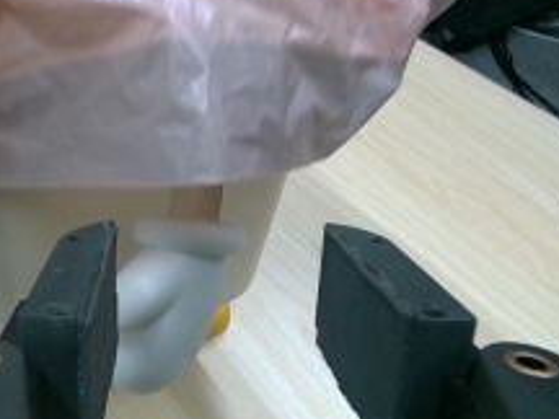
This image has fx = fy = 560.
Calculate the distance from the surface at column 350, row 363 to the surface at column 534, row 283.
Answer: 0.381 m
Looking at this photo, is the surface at column 412, row 283 farther from the camera than the surface at column 441, row 215? Write 1 for yes and 0 for no.
Answer: 0
The surface at column 355, row 353 and the surface at column 534, row 283: which of them is farther from the lens?
Answer: the surface at column 534, row 283
